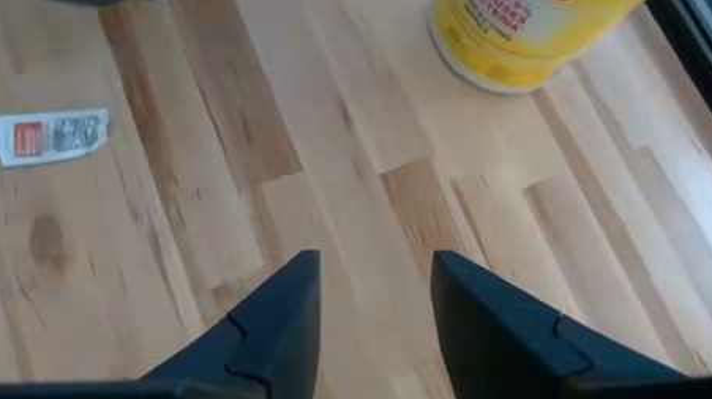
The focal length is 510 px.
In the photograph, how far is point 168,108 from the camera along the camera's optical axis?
31.4 cm

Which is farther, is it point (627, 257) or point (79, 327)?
point (627, 257)

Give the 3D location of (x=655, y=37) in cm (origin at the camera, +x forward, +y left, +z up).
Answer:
(41.5, -24.1, 13.1)

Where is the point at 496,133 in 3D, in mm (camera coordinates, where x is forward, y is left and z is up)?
(360, -97, 47)

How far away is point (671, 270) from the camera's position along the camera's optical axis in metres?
0.36

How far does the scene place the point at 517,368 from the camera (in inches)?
2.72

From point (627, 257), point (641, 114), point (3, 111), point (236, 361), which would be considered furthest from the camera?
point (641, 114)

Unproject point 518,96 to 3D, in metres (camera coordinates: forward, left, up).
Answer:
(0.372, -0.117, 0.074)

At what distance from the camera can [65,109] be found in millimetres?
300

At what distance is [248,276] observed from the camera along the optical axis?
299mm

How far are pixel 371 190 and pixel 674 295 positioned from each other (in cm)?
22.1

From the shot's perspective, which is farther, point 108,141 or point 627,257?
point 627,257

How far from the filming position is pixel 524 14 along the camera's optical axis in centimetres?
28.7

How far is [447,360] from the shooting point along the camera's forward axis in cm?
9.5

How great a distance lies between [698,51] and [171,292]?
0.42 m

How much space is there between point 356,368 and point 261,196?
0.12 meters

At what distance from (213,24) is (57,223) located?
0.16 metres

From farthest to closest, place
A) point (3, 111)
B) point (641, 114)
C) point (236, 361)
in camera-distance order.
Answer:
point (641, 114) > point (3, 111) > point (236, 361)

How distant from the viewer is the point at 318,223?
0.32 metres

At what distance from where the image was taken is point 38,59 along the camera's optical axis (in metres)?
0.30

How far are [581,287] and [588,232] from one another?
38 mm

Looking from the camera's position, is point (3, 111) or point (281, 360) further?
point (3, 111)

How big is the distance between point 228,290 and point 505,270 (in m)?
0.17
